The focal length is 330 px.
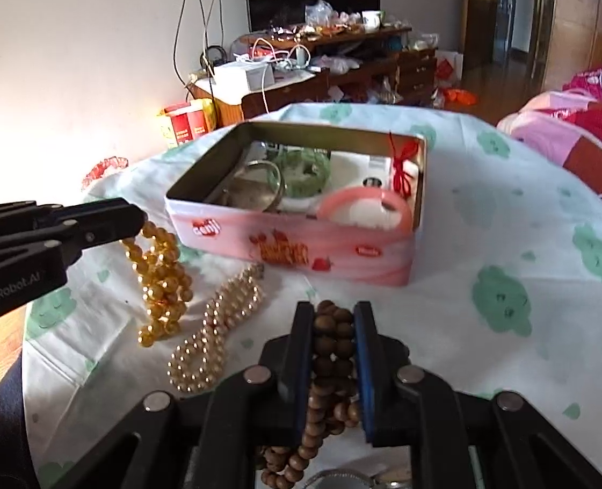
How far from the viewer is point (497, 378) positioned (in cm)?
15.8

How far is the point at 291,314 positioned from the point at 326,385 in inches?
4.35

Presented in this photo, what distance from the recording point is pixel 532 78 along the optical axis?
2.709 metres

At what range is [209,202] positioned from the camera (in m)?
0.302

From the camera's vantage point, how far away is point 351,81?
1.493 meters

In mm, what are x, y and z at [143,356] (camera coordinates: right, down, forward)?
(-105, 74, 192)

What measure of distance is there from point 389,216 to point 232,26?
1501mm

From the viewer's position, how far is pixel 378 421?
64 millimetres

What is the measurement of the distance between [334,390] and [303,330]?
2.8cm

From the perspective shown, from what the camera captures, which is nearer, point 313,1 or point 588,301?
point 588,301

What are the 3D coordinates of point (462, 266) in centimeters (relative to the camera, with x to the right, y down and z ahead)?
(12.0, 1.8, 22.5)

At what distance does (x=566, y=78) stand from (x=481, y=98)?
94.7cm

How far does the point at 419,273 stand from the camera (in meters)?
0.226

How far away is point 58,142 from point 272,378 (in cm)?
155.1

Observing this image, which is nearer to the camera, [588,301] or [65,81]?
[588,301]

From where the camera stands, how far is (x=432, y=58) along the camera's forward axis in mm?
1701

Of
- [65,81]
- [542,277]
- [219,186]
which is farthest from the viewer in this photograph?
[65,81]

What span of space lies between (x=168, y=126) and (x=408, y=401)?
1.425 metres

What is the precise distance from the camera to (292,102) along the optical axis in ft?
4.219

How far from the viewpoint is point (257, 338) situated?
0.202 meters

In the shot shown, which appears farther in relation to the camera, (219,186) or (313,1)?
(313,1)

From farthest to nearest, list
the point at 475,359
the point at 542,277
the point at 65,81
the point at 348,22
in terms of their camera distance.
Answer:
the point at 348,22 > the point at 65,81 > the point at 542,277 > the point at 475,359

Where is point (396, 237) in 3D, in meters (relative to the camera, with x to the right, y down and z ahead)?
(0.057, -0.004, 0.193)
